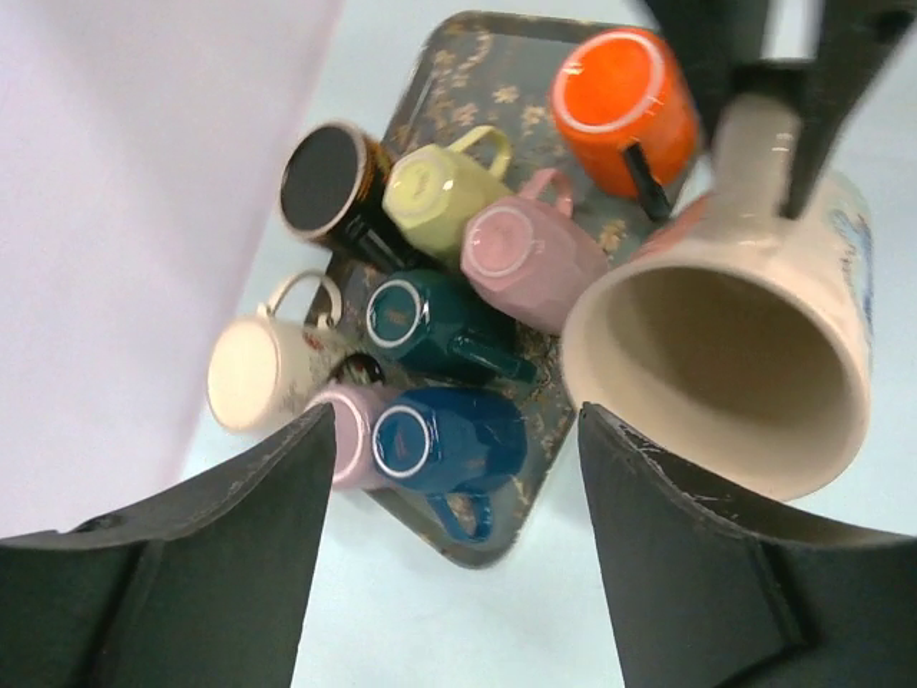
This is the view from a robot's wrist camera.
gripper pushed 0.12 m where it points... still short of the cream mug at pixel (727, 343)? Nope
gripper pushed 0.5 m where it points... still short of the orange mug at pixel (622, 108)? Nope
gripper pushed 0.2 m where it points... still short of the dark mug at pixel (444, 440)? Nope
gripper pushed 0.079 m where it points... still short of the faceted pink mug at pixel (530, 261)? Yep
